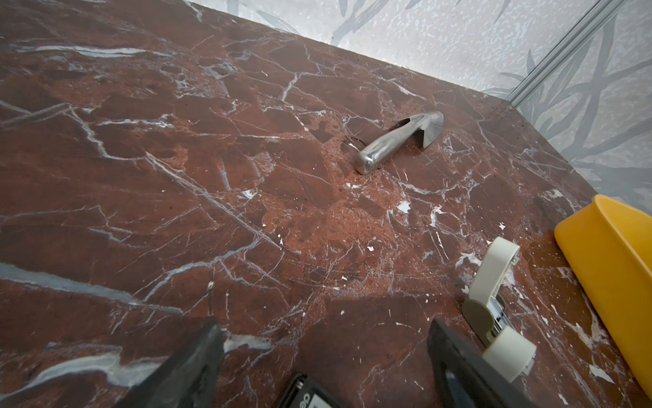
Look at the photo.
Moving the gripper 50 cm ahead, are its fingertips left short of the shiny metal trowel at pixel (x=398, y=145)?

Nope

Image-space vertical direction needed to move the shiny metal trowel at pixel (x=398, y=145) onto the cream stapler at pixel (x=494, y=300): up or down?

Down

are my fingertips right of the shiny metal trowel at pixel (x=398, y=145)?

Nope

